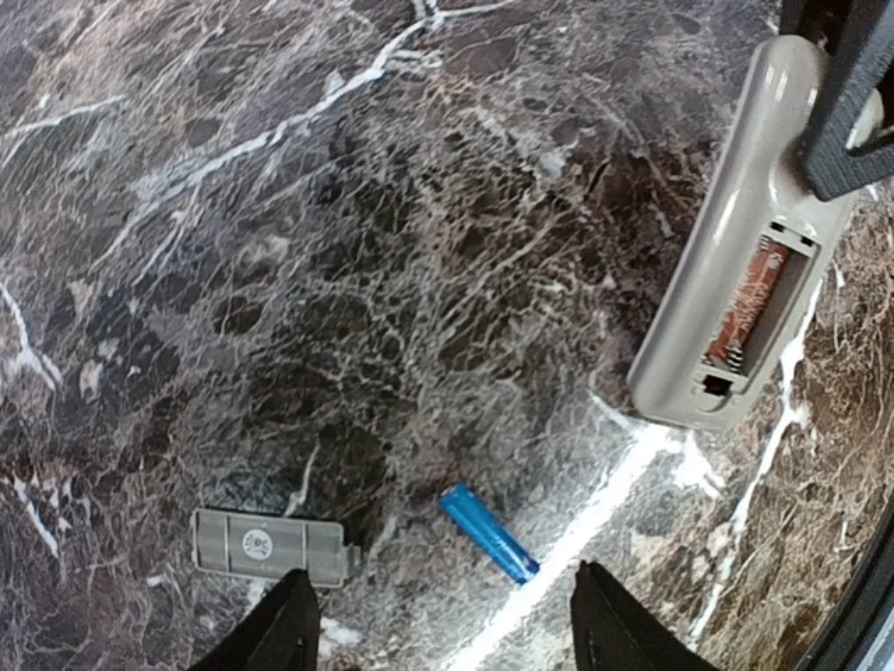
| fingertip-to-battery @ (461,503) lateral offset | 0.6 centimetres right |
| depth of the battery @ (461,503) | 14.8 centimetres |
